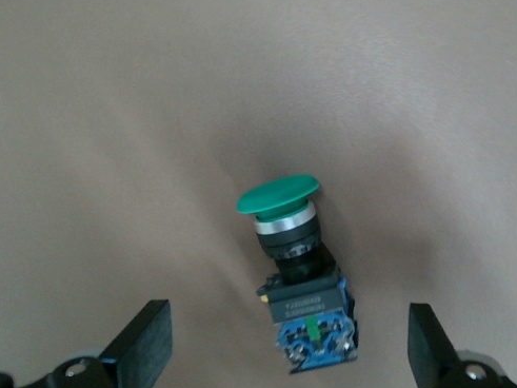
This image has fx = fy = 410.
the depth at the green button at pixel (277, 199) (inches)? Answer in a sentence.
In camera coordinates, the green button at pixel (277, 199) has a depth of 7 inches.
Are you pointing at the green button at pixel (277, 199) closely enough that the miss is under 1 inch? True or false?
False.
